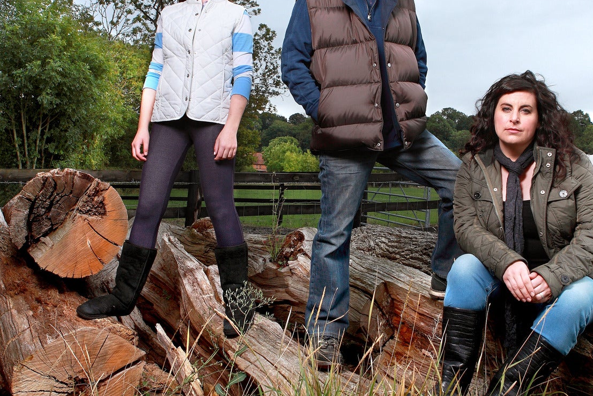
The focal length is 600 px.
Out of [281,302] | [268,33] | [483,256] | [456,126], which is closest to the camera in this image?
[483,256]

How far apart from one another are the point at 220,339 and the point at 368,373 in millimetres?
727

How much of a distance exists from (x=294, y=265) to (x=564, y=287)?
196 centimetres

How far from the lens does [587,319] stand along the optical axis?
7.53 ft

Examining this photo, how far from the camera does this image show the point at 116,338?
2.93m

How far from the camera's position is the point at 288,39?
2.88m

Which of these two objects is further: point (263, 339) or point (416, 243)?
point (416, 243)

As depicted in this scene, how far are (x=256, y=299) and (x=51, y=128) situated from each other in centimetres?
946

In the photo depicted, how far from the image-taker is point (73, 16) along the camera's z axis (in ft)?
50.5

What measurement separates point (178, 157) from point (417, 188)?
10.2m

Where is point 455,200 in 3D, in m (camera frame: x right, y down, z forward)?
(0.71, 0.01, 2.66)

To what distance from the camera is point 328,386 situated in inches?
76.6

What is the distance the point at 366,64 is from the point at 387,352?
1.43 meters

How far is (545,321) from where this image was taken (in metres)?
2.24

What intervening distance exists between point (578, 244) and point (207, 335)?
1815 millimetres

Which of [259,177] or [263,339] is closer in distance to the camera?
[263,339]

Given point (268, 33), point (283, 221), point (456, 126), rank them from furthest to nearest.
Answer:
point (268, 33)
point (283, 221)
point (456, 126)

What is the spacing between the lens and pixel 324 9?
2.81 m

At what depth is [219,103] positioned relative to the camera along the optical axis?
303 cm

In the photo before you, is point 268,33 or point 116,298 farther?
point 268,33

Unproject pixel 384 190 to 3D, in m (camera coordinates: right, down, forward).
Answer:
(1.52, -0.14, 10.27)

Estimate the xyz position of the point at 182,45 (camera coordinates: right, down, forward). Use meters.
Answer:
(-0.58, -0.78, 3.08)

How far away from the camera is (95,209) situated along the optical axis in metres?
3.40
